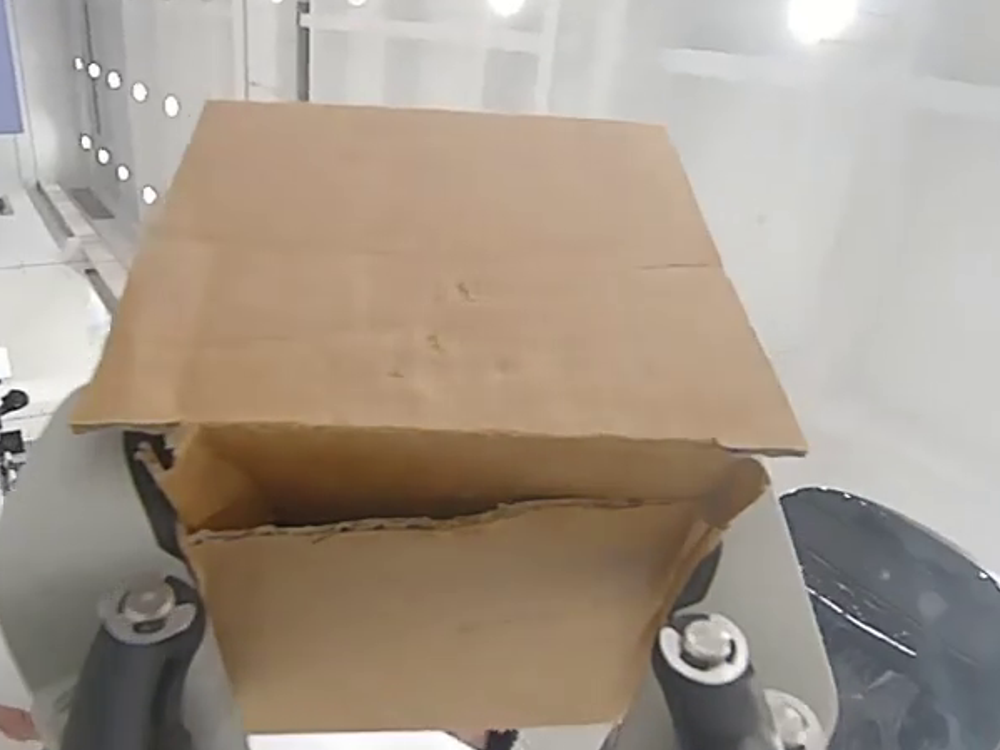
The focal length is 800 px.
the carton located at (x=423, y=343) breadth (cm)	8.7
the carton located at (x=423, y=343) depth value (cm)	10.2
